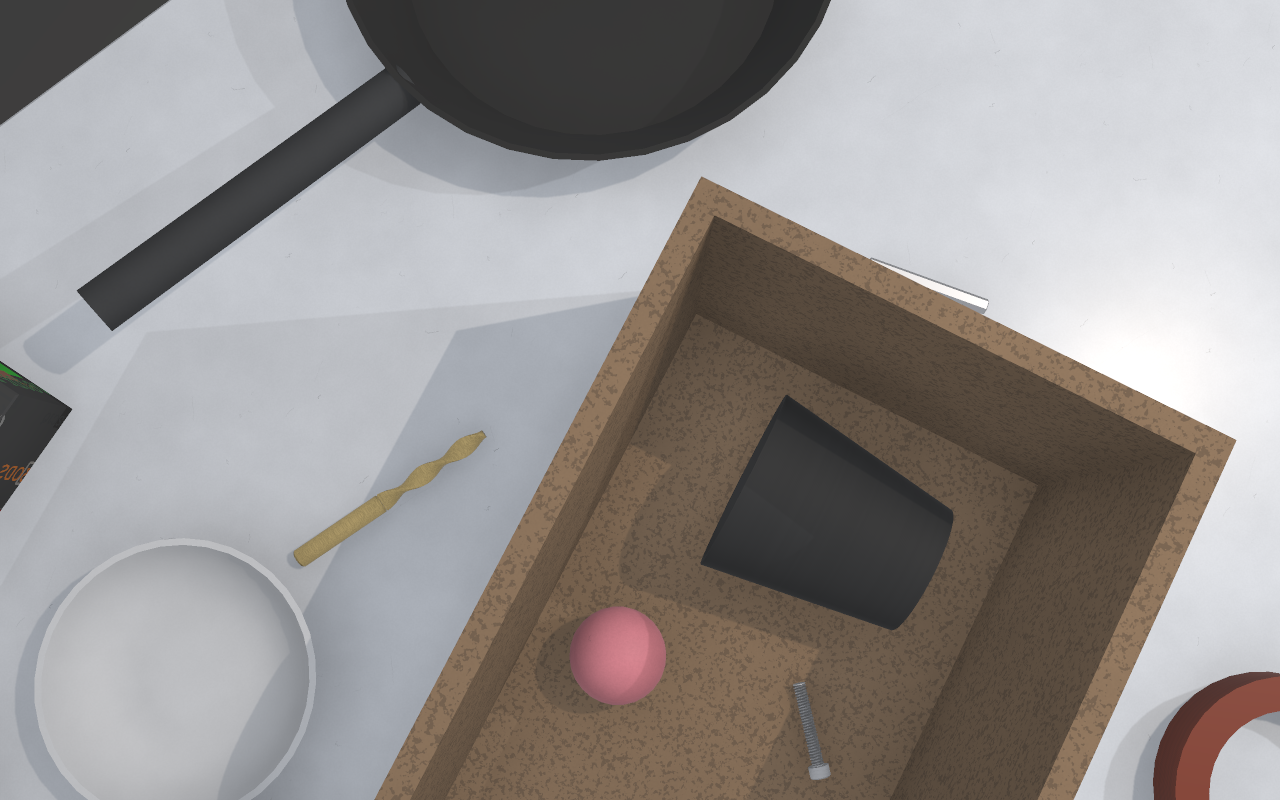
Estimate the camera's range to the ball located at 617,655. Reply in plain English.
In this image, the depth of the ball located at 617,655 is roughly 52.3cm.

I'd like the distance from the camera to the cup located at 829,523. Reply in plain English.
Measured from the camera, the cup located at 829,523 is 49.5cm away.

The bowl located at 175,676 or pixel 432,790, which one's closer? Reply in plain English.
Measured from the camera, the closer of pixel 432,790 and the bowl located at 175,676 is pixel 432,790.

Where along the depth axis is pixel 1105,483, counting from the camera? Reply in plain English.
From the viewpoint of this photo, pixel 1105,483 is 48.2cm away.

Measure the straight-line distance from the cup located at 829,523 to the bowl located at 175,676. Reply in plain English.
The real-world distance between the cup located at 829,523 and the bowl located at 175,676 is approximately 30.8cm.

What's the distance from my viewpoint to pixel 504,753? Reply in plain English.
Pixel 504,753 lies at roughly 55.9cm from the camera.

